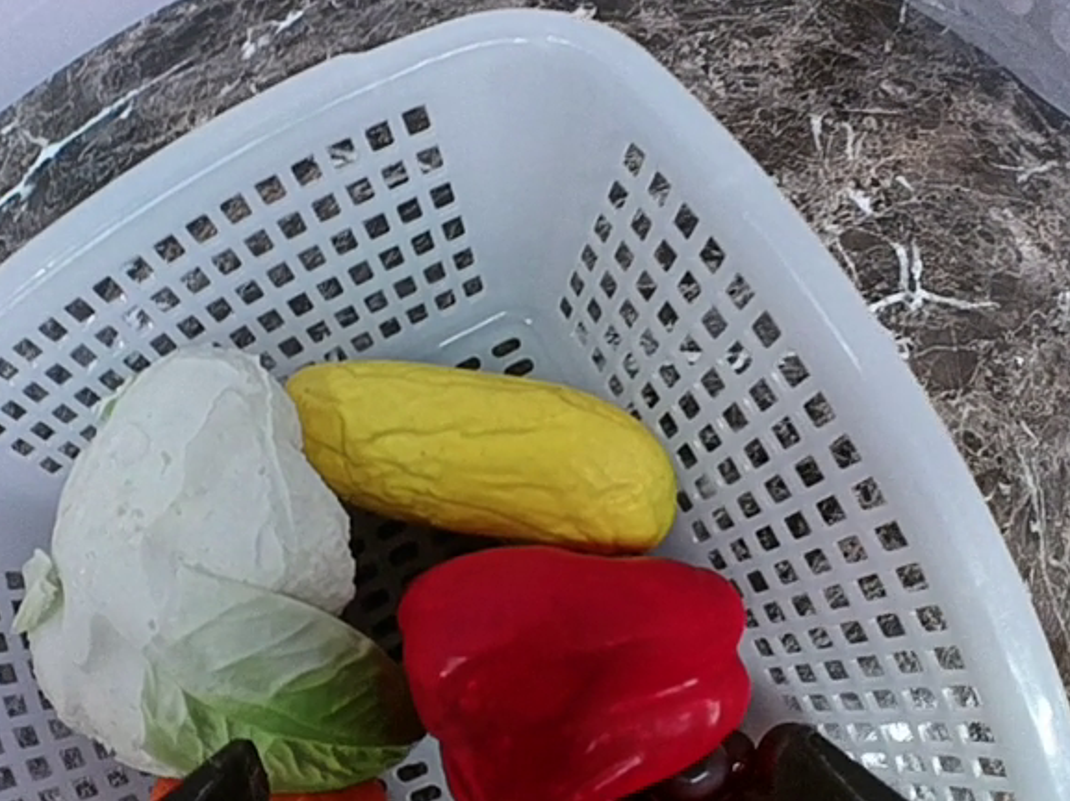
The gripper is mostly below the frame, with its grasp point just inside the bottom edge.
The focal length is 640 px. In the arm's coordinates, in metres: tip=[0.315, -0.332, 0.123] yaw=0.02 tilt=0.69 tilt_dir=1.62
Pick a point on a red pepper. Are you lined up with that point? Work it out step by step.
Red pepper: at (575, 679)
Spot straight below the gripper: (527, 734)
Error right in the image: about 0.010 m
Error up in the image: about 0.012 m
Image right, in the arm's axes = (cos(yaw), sin(yaw)) = (cos(0.02), sin(0.02)) = (1.000, 0.020)
Image up, in the arm's axes = (-sin(yaw), cos(yaw)) = (-0.020, 1.000)
Move = error right * image right + error up * image up = 0.010 * (1.000, 0.020) + 0.012 * (-0.020, 1.000) = (0.010, 0.012) m
New position = tip + move = (0.315, -0.332) + (0.010, 0.012) = (0.325, -0.320) m
Length of the move = sqrt(0.010^2 + 0.012^2) = 0.016 m
Lined up (within 0.02 m)? 0.016 < 0.02, so yes
